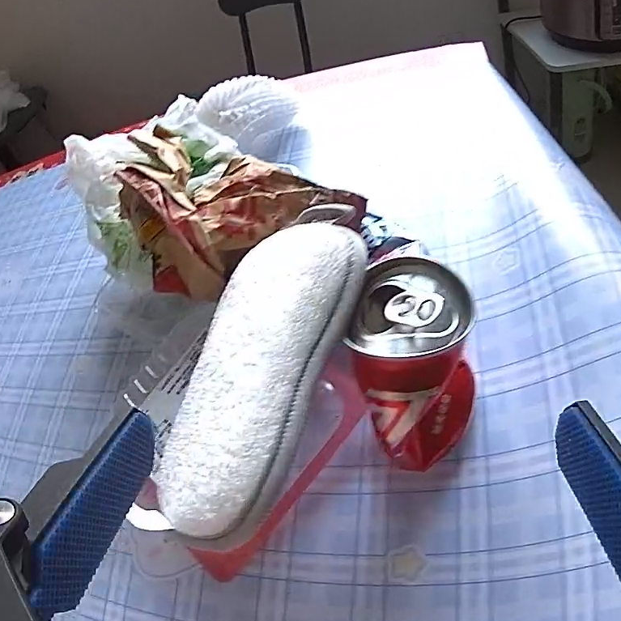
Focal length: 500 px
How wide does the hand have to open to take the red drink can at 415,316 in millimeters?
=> 44 mm
